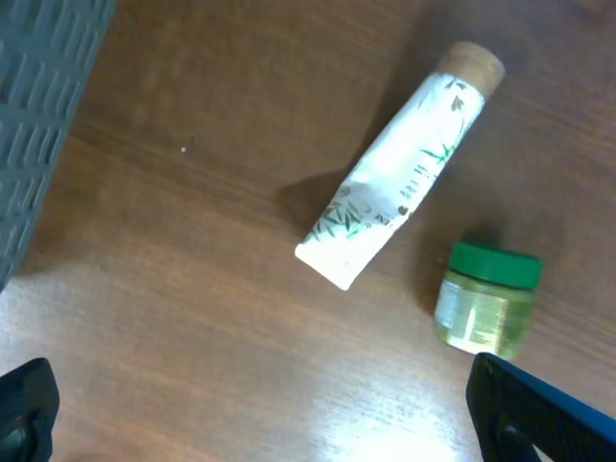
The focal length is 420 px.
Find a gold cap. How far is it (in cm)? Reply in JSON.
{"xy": [471, 63], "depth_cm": 30.4}
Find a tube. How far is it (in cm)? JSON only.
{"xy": [385, 186], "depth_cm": 33.6}
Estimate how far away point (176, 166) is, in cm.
35.5
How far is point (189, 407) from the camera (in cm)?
38.8
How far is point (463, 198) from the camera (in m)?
0.366
